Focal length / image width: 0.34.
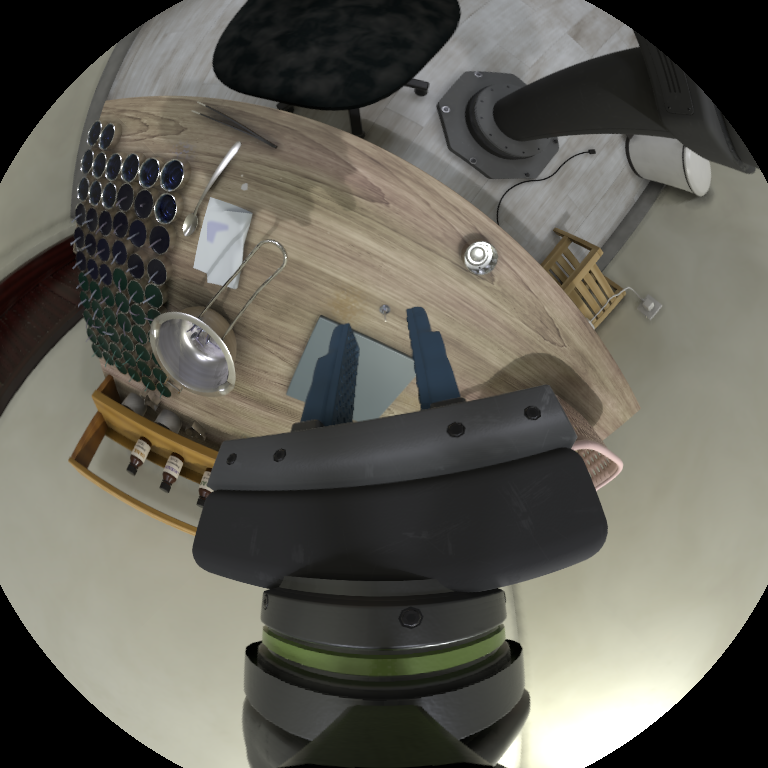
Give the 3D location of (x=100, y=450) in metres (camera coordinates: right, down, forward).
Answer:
(-0.700, 0.164, 0.353)

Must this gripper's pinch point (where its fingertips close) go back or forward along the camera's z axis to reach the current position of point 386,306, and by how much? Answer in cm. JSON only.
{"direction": "forward", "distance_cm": 14.0}

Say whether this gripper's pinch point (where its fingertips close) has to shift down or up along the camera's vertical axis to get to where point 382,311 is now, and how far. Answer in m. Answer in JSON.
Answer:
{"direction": "up", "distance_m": 0.052}

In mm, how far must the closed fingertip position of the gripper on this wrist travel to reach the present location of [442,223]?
161

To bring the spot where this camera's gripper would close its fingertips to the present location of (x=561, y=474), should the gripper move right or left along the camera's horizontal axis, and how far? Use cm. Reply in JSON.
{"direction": "right", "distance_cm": 4.0}

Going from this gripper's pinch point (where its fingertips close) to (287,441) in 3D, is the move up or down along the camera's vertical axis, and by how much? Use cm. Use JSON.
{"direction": "down", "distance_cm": 5.0}

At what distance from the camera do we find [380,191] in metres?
0.203

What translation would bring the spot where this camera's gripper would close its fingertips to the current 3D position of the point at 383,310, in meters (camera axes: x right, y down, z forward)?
(0.001, -0.053, 0.143)

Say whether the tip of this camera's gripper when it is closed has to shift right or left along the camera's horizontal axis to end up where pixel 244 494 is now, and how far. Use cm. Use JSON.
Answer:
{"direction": "left", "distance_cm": 3.9}

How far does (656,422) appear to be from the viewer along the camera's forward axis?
0.491m

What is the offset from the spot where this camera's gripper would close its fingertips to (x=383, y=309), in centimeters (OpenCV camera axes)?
(0.1, -5.4, 14.2)

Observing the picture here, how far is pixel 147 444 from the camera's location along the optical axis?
368 mm

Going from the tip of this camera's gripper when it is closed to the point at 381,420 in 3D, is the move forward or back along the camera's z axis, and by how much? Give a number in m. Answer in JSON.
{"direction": "back", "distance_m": 0.080}

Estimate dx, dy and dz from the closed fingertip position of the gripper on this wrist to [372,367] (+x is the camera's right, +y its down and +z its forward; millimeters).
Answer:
(-14, 10, 193)

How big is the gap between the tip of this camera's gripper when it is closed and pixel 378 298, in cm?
14.9

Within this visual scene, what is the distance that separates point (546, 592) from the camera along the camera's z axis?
0.577m

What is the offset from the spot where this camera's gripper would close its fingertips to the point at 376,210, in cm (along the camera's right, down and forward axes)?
(-0.6, -13.8, 6.5)
